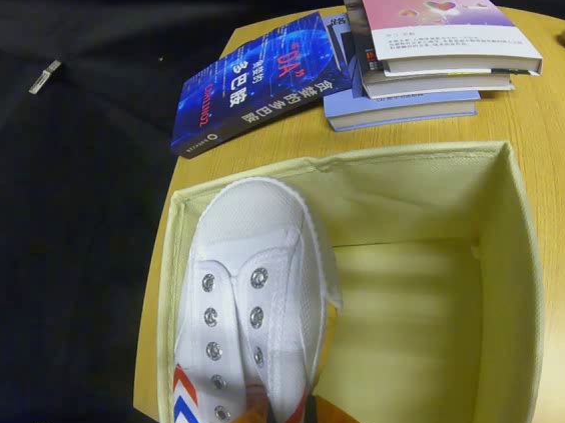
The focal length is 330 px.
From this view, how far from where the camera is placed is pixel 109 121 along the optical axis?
0.81 metres

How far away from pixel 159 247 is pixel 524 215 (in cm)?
48.3

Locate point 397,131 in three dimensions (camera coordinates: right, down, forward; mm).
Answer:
(128, -110, 353)

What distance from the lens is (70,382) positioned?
1.985 ft

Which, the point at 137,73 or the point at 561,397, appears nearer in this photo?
the point at 561,397

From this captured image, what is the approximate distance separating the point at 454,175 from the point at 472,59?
0.20 metres

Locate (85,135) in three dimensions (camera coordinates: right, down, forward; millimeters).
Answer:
(-523, -264, 757)

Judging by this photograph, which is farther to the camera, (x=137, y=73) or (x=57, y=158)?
(x=137, y=73)

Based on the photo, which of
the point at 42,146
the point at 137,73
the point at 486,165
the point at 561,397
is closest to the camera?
the point at 486,165

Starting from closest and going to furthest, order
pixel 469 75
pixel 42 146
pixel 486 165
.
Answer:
pixel 486 165
pixel 469 75
pixel 42 146

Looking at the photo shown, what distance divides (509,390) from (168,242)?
22.3 centimetres

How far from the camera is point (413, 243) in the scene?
287 millimetres

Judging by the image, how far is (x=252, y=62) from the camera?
432 mm

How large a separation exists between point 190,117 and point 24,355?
719mm

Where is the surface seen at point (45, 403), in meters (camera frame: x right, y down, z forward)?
(-0.621, 0.505, 0.526)

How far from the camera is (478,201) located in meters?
0.17

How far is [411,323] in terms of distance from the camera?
0.26m

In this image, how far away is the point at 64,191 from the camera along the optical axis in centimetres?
70.5

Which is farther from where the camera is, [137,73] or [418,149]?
[137,73]

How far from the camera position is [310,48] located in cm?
36.8

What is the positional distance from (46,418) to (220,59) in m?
1.01

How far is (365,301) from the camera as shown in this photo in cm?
29.4

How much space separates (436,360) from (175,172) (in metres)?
0.49
